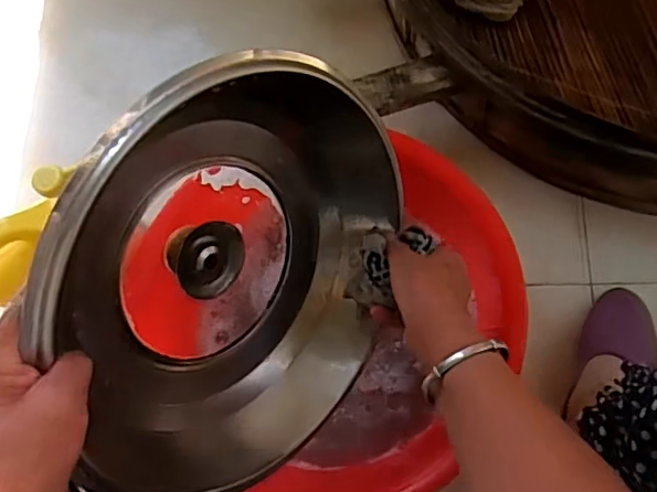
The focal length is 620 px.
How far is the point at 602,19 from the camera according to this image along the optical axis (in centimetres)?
65.4

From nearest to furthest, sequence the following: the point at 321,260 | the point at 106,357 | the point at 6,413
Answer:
the point at 6,413, the point at 106,357, the point at 321,260

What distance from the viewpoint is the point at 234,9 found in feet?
2.851

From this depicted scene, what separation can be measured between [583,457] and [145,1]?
2.737ft

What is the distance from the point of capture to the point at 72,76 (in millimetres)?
881

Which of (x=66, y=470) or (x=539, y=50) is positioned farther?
(x=539, y=50)

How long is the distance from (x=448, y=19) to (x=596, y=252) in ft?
1.071

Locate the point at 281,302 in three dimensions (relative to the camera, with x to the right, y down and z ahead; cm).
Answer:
(-4.0, 5.1, 56.2)

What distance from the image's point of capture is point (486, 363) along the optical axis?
386 mm

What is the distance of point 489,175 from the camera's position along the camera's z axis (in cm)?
77.1

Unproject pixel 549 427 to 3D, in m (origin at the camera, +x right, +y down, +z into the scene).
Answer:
(0.125, 0.102, 0.337)

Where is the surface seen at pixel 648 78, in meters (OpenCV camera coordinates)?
(0.348, -0.181, 0.628)

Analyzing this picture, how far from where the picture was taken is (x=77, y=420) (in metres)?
0.336

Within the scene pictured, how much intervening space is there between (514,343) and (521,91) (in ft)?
0.875

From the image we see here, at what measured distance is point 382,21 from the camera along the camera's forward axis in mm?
814

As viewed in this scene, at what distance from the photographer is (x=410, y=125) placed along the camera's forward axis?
81.4 centimetres

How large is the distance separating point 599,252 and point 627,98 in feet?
0.613

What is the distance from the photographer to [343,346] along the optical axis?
0.573 meters

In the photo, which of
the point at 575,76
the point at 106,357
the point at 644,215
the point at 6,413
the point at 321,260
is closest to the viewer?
the point at 6,413

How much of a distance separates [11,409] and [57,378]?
0.081 ft

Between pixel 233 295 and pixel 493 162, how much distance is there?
36.1cm

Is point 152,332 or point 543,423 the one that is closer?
point 543,423

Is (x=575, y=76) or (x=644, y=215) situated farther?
(x=644, y=215)
